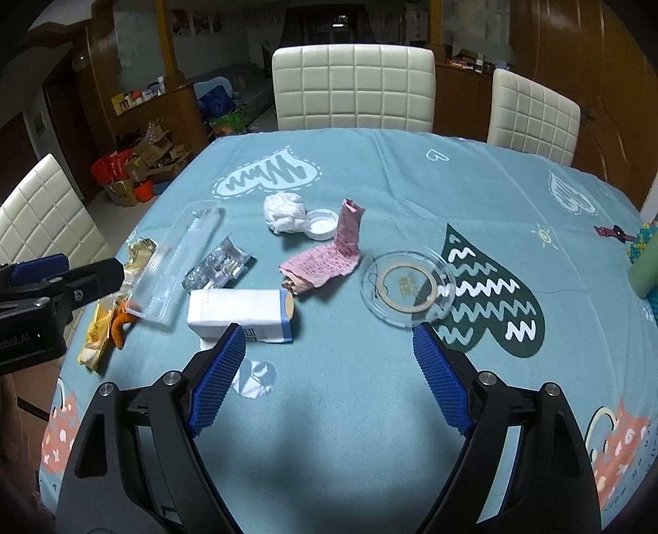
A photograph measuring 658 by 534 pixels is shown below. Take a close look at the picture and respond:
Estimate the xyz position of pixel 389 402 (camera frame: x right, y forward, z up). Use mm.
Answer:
(43, 158, -99)

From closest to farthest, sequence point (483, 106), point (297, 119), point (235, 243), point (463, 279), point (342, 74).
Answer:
point (463, 279) → point (235, 243) → point (342, 74) → point (297, 119) → point (483, 106)

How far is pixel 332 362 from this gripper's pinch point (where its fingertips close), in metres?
0.07

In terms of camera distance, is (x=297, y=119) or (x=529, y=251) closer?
(x=529, y=251)

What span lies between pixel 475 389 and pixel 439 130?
205.0 cm

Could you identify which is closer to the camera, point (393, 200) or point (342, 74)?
point (393, 200)

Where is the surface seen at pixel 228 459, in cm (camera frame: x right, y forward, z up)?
(-7.2, 13.0, -14.1)

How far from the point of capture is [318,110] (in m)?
0.54

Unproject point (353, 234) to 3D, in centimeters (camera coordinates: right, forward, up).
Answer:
(2.2, 21.7, 2.5)

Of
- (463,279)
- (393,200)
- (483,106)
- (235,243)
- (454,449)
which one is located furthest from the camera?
(483,106)

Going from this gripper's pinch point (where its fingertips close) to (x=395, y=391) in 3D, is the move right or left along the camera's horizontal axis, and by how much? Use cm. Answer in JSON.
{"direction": "right", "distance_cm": 4.7}

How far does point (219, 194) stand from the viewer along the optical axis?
13.53 inches

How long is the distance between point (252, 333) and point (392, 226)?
185mm

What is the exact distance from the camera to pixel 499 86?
44.1 centimetres

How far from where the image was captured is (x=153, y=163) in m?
1.70

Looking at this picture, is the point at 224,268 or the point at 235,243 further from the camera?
the point at 235,243

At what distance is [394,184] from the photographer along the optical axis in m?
0.33

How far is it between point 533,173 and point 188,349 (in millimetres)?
636

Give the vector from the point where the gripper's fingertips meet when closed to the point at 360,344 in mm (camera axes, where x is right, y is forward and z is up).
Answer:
(24, 60, -27)

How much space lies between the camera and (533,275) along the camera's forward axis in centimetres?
21.8

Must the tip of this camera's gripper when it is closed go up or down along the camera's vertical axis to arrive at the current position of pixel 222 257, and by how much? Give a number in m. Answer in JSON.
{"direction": "up", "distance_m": 0.043}

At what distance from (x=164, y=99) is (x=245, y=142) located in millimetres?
1912

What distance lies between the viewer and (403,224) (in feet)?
0.91

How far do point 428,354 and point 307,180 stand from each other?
30.7cm

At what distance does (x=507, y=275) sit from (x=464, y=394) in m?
0.22

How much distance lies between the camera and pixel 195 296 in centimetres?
18.5

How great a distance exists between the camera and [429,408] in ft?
0.49
